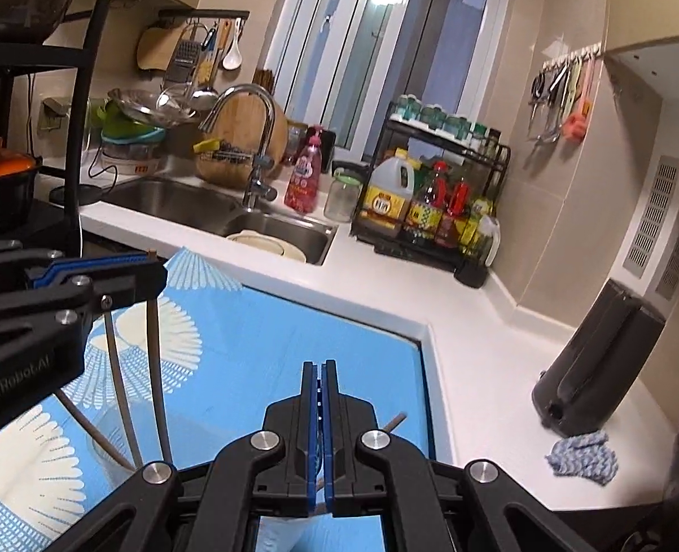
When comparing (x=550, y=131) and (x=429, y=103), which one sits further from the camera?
(x=429, y=103)

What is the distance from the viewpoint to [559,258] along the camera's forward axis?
0.682m

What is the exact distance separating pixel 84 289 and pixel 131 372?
36.7cm

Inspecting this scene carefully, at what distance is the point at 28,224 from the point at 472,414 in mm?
919

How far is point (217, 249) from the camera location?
67.7 centimetres

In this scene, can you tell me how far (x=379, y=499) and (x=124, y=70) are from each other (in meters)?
1.489

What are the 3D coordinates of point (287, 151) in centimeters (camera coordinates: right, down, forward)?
(-17.1, -41.7, 109.7)

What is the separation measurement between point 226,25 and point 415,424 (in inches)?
51.49

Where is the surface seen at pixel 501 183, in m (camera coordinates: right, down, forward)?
(0.494, -0.282, 0.948)

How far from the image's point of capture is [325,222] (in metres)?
1.091

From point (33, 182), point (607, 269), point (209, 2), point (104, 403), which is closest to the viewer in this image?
point (104, 403)

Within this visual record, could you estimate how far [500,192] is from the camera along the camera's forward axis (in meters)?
0.987

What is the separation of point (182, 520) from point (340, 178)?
3.644 feet

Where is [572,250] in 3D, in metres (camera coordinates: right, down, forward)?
(0.540, -0.062, 0.669)

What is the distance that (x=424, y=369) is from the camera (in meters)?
0.594

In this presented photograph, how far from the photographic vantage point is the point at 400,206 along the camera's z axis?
0.973 metres

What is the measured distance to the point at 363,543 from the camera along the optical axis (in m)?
0.278

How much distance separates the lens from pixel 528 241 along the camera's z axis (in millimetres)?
764

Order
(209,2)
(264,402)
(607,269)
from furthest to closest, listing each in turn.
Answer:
1. (209,2)
2. (607,269)
3. (264,402)

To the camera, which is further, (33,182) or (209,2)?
(209,2)

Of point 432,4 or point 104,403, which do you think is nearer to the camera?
point 104,403

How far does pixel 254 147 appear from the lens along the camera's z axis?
3.252 feet

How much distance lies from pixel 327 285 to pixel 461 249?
1.777 ft
